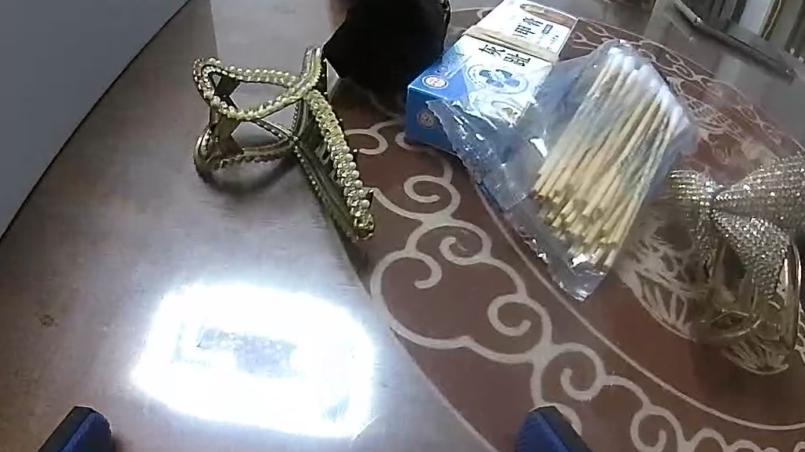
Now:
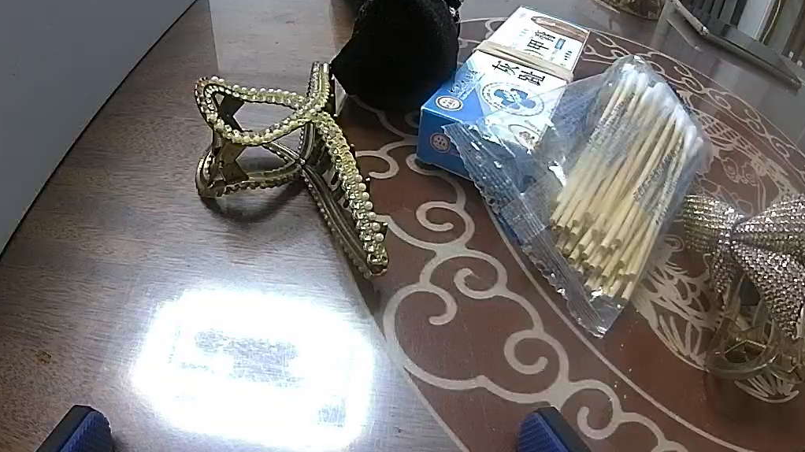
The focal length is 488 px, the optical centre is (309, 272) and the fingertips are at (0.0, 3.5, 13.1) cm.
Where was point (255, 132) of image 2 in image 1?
[249, 108]
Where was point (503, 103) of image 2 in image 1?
[487, 82]
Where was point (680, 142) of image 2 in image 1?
[665, 120]
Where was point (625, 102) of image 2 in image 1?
[610, 82]
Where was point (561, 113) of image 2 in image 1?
[544, 90]
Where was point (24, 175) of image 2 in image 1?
[24, 163]
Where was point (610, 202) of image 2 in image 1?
[592, 174]
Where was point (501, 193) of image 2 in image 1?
[483, 163]
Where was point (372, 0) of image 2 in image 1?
out of view
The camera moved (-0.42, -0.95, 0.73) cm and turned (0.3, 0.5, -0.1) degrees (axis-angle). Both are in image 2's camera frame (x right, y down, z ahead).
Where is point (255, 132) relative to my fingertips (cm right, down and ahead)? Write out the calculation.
In image 1: (249, 108)
Lens distortion: too large to triangulate
Estimated depth ≈ 14.1 cm
Right of the camera ≈ -1.6 cm
Down from the camera ≈ -4.2 cm
From the fingertips = (right, down, depth) - fingertips = (-1.6, -4.2, 14.1) - (0.0, 3.5, 13.1) = (-1.6, -7.7, 1.0) cm
If I closed now, would that point be between the fingertips? no
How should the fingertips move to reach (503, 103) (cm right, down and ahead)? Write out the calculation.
In image 1: (487, 82)
Lens distortion: large, but it mostly cancels out here
With the camera's turn undone = (487, 82) rotated by (-0.3, -0.5, 0.1) degrees = (482, 86)
Parallax in x = 482 - 503 = -21 px
Pixels from centre = 482 - 309 = 173 px
Depth = (focal length × move right - pixels from centre × move ahead) / parallax = (488 × (-0.42) - 173 × 0.73) / (-21) = (-204.96 - 126.29) / (-21) = -331.25 / (-21) = 15.8 cm
Right of the camera ≈ 7.0 cm
Down from the camera ≈ -6.1 cm
From the fingertips = (right, down, depth) - fingertips = (7.0, -6.1, 15.8) - (0.0, 3.5, 13.1) = (7.0, -9.6, 2.7) cm
If I closed now, would that point be between the fingertips? no
